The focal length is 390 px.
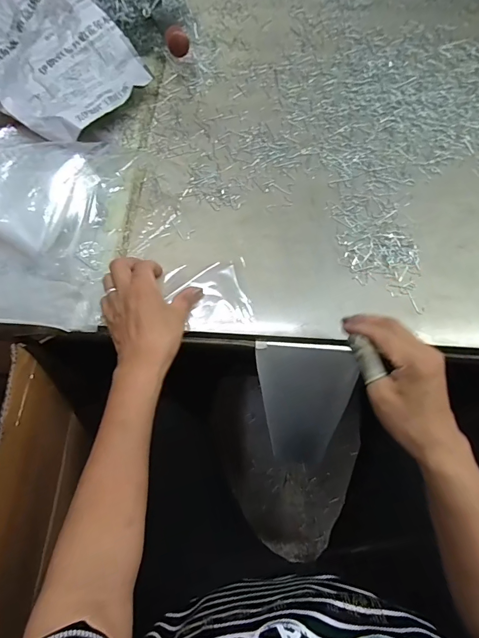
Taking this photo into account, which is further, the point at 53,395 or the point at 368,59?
the point at 368,59

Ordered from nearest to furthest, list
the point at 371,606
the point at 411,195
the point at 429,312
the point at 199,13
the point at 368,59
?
the point at 371,606, the point at 429,312, the point at 411,195, the point at 368,59, the point at 199,13

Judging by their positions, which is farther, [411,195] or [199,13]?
[199,13]

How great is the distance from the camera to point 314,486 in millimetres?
1041

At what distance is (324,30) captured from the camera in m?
0.634

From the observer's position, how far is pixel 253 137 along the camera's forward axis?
551 mm

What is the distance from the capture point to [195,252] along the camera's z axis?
47.6 cm

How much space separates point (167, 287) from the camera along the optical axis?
452 millimetres

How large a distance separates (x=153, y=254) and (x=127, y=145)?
0.624 feet

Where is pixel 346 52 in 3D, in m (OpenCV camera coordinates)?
(0.169, -0.420, 0.612)

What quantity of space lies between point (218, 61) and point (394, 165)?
0.329 metres

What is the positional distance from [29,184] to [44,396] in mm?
273

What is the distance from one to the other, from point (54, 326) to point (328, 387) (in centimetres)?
33.2

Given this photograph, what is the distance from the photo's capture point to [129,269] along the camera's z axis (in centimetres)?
42.5

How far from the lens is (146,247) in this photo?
0.480 m

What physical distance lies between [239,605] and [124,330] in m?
0.266

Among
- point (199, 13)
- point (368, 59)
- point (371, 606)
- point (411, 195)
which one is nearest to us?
point (371, 606)

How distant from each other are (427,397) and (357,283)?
0.582 feet

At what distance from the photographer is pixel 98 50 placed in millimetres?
542

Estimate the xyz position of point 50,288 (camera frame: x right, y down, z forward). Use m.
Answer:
(-0.225, -0.037, 0.462)

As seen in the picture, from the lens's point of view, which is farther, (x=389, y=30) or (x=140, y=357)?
(x=389, y=30)

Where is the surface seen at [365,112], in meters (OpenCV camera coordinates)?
(0.182, -0.299, 0.561)

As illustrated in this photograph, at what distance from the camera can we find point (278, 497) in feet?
3.387
